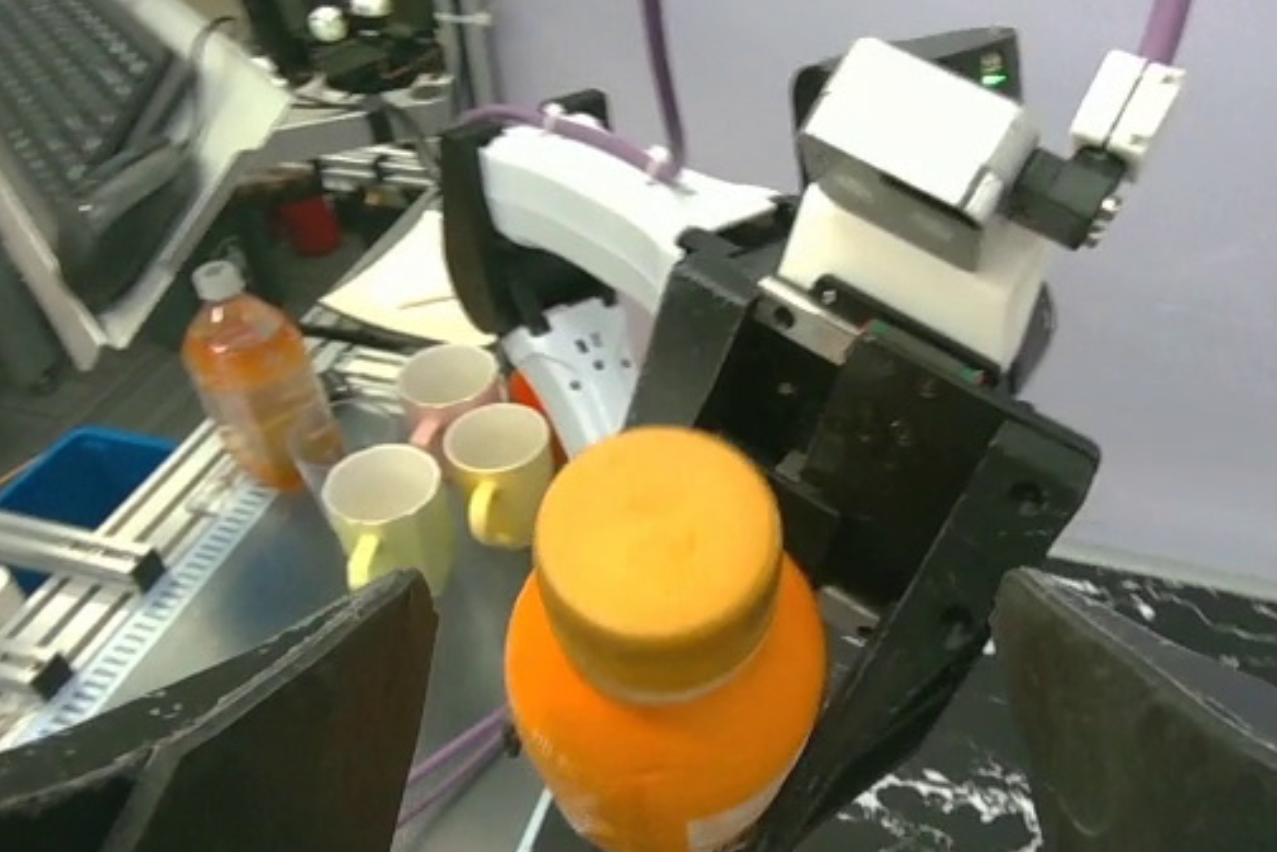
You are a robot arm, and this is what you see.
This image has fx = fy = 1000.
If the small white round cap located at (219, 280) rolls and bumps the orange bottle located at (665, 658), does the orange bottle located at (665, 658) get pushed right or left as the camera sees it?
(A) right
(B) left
A
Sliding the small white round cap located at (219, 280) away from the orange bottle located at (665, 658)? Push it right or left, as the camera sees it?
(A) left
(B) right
A
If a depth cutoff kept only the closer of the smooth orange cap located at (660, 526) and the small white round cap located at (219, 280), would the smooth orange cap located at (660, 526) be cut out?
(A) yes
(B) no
B
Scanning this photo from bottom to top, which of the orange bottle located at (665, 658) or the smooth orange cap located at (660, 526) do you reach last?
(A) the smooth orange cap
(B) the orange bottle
A
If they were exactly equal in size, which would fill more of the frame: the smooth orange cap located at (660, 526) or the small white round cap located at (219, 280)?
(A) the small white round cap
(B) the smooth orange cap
B
